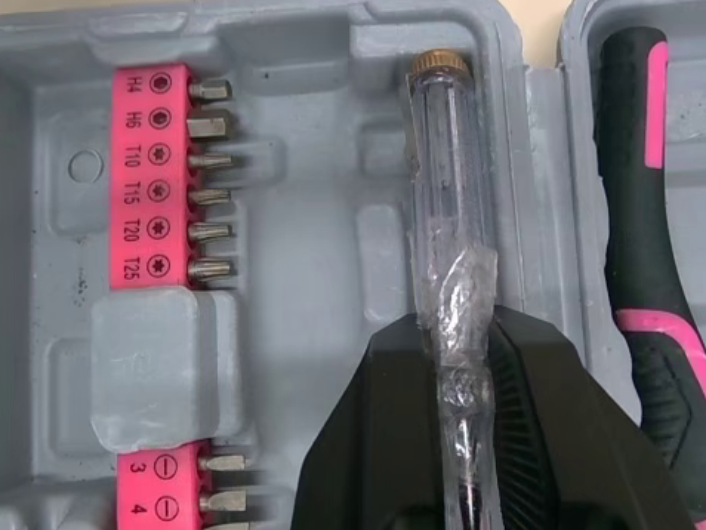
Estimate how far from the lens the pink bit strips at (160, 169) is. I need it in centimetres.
12.1

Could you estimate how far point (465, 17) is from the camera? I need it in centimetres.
11.4

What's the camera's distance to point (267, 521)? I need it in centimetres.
11.6

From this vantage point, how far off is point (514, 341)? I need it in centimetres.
7.9

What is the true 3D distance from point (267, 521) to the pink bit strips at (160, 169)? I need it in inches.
2.9

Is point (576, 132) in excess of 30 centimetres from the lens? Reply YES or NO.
NO

